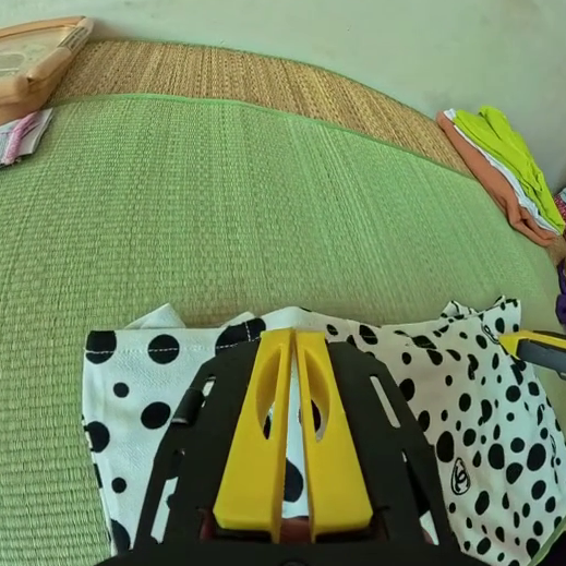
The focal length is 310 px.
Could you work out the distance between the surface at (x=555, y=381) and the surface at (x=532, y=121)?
The surface at (x=555, y=381) and the surface at (x=532, y=121) are 1162 mm apart.

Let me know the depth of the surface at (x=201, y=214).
The surface at (x=201, y=214) is at a depth of 367 mm.

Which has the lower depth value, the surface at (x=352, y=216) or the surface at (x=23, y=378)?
Weighing the surface at (x=352, y=216) against the surface at (x=23, y=378) for camera distance, the nearer is the surface at (x=23, y=378).

